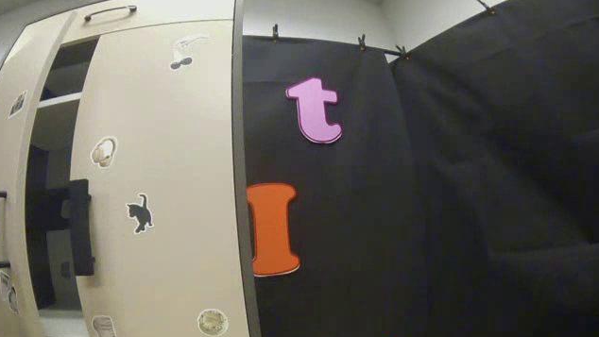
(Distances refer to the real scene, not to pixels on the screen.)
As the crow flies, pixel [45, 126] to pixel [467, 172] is 1.13 metres.
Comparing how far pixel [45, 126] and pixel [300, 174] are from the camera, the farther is pixel [300, 174].
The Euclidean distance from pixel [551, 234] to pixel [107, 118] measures 0.99 metres.
